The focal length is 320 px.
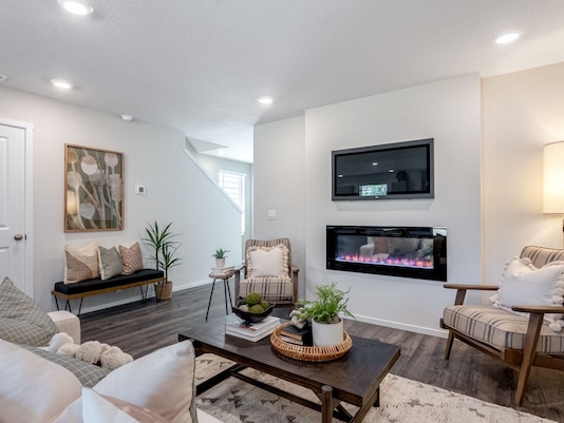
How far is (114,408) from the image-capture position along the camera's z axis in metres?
0.51

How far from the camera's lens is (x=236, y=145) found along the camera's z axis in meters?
5.98

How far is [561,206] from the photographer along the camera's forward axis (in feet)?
8.53

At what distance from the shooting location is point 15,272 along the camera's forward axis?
321 cm

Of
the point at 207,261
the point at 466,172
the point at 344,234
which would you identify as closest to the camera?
the point at 466,172

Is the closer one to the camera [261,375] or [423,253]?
[261,375]

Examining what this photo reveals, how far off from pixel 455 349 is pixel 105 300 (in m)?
3.92

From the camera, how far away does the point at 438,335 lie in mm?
3114

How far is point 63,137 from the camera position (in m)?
3.65

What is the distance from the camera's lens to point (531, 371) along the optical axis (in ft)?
7.95

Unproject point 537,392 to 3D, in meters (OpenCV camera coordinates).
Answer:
(1.65, 1.18, 2.12)

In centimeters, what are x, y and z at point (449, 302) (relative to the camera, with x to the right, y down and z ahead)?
(159, 87, 311)

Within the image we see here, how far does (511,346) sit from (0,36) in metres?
4.07

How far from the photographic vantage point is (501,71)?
3.07 m

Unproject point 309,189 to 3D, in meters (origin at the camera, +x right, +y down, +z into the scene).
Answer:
(0.34, -0.27, 3.96)

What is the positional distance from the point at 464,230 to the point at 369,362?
1.98m

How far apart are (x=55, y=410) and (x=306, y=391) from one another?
5.79ft

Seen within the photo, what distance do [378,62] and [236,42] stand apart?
4.05ft

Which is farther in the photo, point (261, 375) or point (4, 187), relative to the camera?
point (4, 187)

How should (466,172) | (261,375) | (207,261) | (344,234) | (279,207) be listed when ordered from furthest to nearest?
(207,261)
(279,207)
(344,234)
(466,172)
(261,375)

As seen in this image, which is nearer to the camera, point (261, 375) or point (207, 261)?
point (261, 375)

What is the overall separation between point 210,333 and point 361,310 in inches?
82.4

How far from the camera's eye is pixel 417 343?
2.95m
